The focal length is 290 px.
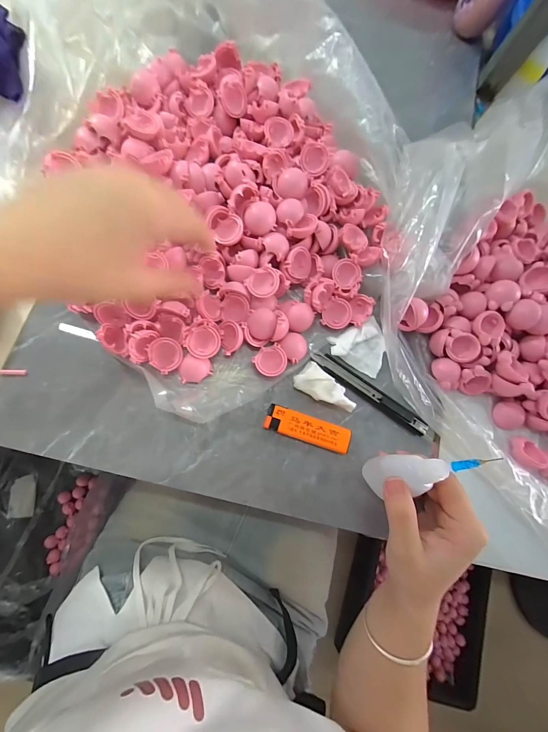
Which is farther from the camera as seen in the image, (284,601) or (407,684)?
(284,601)

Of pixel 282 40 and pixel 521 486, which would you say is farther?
pixel 282 40

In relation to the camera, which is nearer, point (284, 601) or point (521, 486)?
point (521, 486)

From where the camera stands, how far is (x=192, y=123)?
0.299 m

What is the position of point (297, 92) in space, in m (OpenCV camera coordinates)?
(0.024, -0.286, 0.307)

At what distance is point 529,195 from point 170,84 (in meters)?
0.409

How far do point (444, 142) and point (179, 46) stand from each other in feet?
1.014

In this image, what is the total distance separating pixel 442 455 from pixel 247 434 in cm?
19.8

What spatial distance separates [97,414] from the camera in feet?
0.848

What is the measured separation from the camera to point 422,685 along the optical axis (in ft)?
0.896

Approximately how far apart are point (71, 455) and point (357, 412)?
0.849 feet

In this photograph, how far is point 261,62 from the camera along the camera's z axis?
0.325 meters

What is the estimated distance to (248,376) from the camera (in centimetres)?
28.2

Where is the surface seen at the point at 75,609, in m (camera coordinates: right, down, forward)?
(-0.231, 0.282, 0.340)

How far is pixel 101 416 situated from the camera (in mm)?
259

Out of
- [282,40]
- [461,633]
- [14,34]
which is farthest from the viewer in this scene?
[461,633]

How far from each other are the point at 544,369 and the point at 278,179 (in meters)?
0.319

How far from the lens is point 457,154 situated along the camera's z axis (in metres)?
0.267

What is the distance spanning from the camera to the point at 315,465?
276 millimetres

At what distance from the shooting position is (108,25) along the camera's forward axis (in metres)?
0.300

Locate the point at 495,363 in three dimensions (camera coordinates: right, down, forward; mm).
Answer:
(222, -3, 294)

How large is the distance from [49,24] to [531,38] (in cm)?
52.6

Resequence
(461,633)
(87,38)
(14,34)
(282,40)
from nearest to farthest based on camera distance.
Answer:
(14,34) < (87,38) < (282,40) < (461,633)
